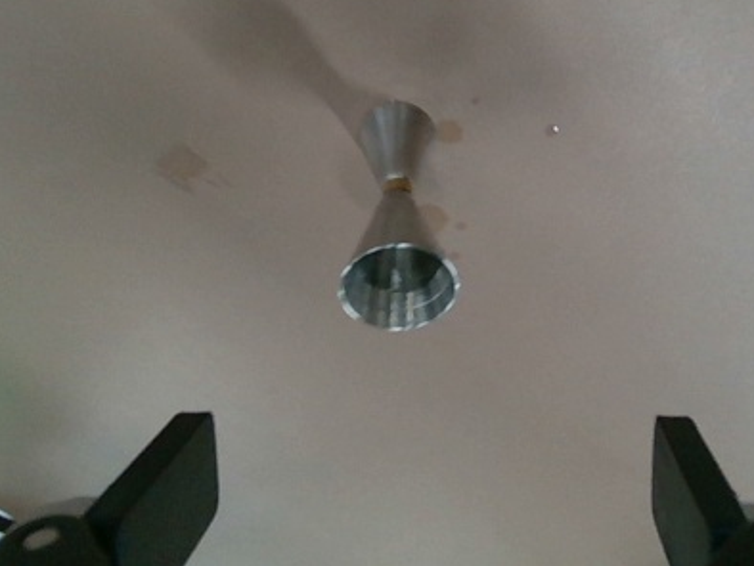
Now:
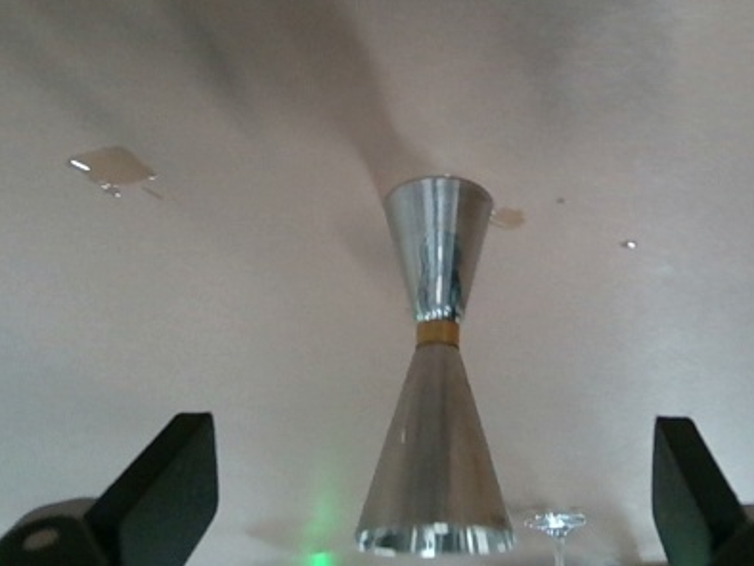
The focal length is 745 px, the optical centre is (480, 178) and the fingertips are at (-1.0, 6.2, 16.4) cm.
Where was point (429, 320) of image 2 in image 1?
[387, 185]
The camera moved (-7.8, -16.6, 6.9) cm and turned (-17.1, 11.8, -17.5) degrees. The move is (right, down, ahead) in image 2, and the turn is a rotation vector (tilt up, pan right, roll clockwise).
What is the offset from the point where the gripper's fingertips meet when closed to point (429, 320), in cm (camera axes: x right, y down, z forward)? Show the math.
Same point in image 1: (387, 185)
Lens distortion: small
Without the rotation = (387, 185) rotated by (17.1, -11.8, 17.5) degrees = (256, -103)
Shift in y = -103 - 320 = -423 px
Pixels from centre = -103 - 178 = -281 px
Depth = (focal length · move down - pixels from centre · move ahead) / shift = (745 · (-16.6) - (-281) · 6.9) / (-423) = (-12367 - (-1938.9)) / (-423) = -10428.1 / (-423) = 24.7 cm
Right of the camera = (x - centre x) · depth / focal length = (429 - 480) · 24.7 / 745 = -1.7 cm
Down from the camera = (y - centre y) · depth / focal length = (320 - 178) · 24.7 / 745 = 4.7 cm
From the fingertips = (right, down, depth) - fingertips = (-1.7, 4.7, 24.7) - (-1.0, 6.2, 16.4) = (-0.7, -1.5, 8.3) cm
Would closing now pinch that exact spot? no
